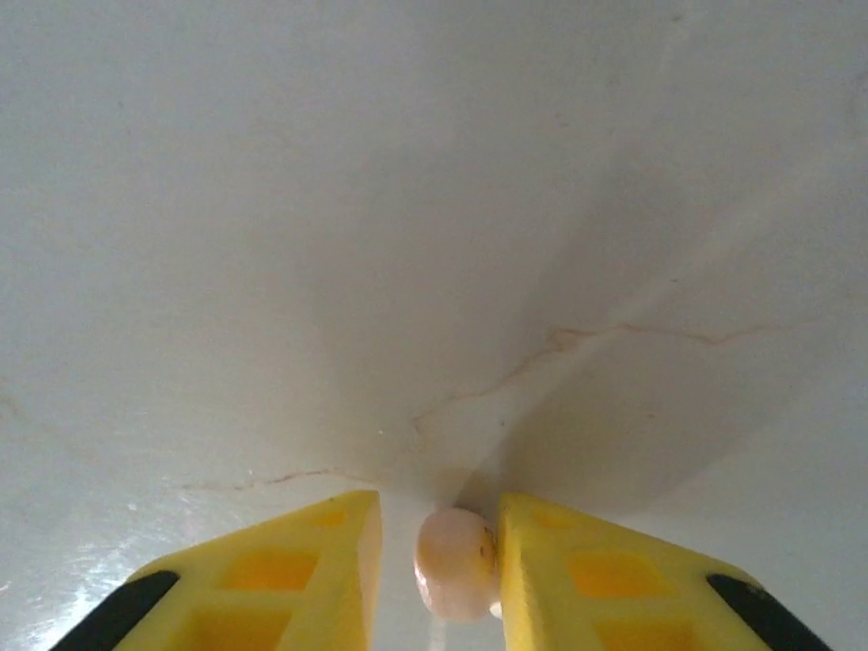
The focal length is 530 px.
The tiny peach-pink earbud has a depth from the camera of 91 mm.
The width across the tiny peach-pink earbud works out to 15 mm.
